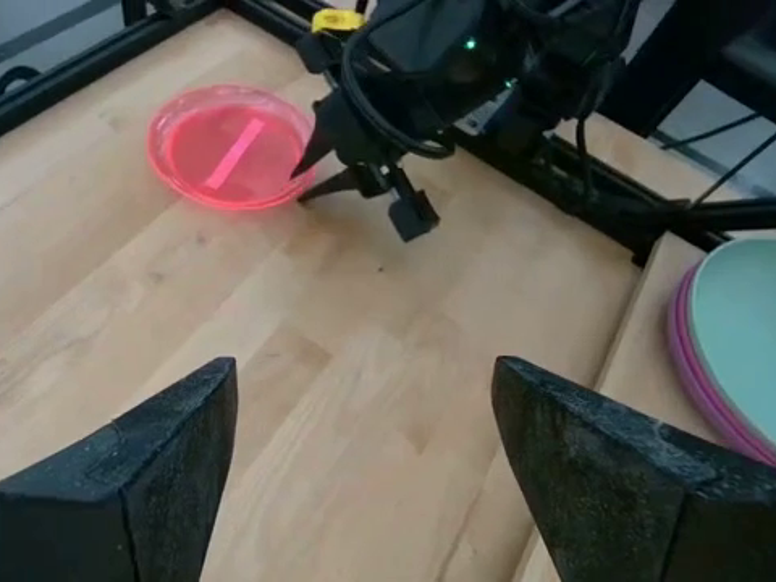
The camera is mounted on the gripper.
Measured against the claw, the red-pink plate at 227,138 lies left.
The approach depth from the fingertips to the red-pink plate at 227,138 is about 0.422 m.
